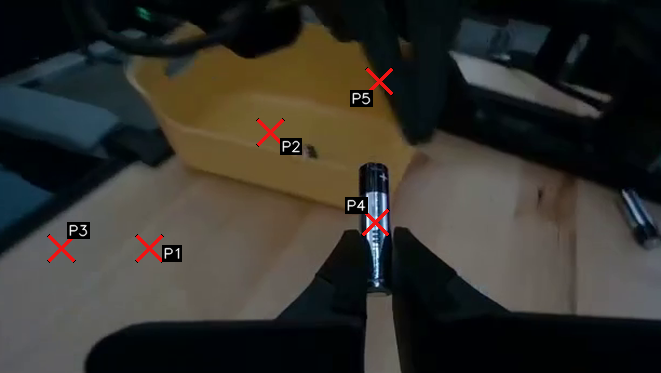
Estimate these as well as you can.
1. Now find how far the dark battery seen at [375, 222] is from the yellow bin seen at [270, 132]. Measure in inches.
9.2in
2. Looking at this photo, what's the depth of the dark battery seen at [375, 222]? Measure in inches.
4.1in
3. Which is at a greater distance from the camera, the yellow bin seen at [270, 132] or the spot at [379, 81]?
the yellow bin seen at [270, 132]
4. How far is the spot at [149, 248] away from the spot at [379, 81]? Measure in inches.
7.5in
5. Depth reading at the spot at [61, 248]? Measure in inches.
9.0in
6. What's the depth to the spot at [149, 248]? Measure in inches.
9.2in
